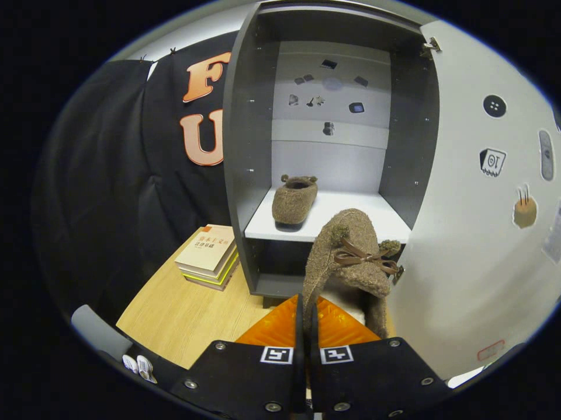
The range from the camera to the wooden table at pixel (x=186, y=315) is 41.3 centimetres.
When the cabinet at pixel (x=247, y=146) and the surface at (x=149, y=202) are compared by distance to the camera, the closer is the cabinet at pixel (x=247, y=146).
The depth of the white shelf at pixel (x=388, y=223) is 35.1 centimetres.
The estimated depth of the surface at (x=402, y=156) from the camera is 37.5 centimetres.
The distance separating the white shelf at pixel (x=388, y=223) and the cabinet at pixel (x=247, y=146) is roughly 33.1 centimetres.
